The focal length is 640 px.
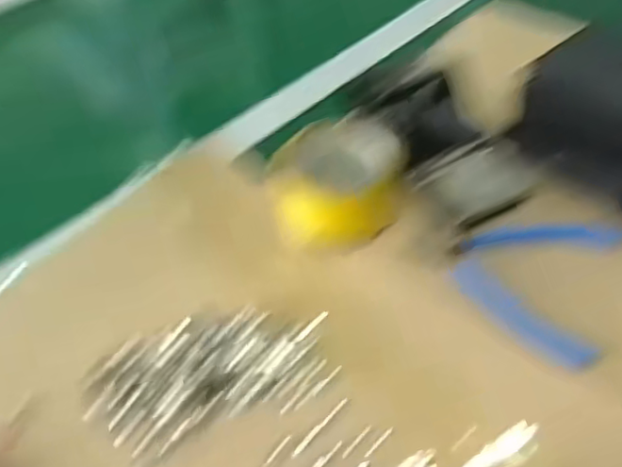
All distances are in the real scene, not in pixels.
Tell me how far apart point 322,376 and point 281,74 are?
0.939m

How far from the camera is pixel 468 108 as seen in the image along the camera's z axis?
50.0cm

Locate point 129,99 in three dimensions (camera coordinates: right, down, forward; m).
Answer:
(-0.366, -0.271, 1.328)

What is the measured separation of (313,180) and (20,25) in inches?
34.63

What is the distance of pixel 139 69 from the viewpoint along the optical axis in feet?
4.400

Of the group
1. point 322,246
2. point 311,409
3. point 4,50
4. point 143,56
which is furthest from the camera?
point 143,56

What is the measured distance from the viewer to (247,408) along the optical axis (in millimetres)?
387

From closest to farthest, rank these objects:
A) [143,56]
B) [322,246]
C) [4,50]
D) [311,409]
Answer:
[311,409] < [322,246] < [4,50] < [143,56]

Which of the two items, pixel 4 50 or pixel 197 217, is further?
pixel 4 50

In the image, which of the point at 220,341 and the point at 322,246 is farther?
the point at 322,246

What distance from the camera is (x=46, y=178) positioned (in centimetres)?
121.1

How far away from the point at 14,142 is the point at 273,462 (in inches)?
38.49

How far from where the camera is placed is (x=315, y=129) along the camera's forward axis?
1.593 ft

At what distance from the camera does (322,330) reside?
413 mm

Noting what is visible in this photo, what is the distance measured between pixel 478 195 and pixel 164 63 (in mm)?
1047

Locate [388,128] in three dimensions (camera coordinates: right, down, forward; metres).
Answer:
(0.060, -0.081, 0.495)

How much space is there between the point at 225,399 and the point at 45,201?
940 mm

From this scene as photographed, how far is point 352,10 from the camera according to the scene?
4.059ft

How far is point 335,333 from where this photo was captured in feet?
1.344

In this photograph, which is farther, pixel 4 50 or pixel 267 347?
pixel 4 50

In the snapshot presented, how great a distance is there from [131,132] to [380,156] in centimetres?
95.4

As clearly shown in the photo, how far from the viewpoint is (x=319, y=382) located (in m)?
0.391

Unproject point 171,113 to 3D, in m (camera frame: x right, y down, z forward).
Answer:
(-0.301, -0.259, 1.409)
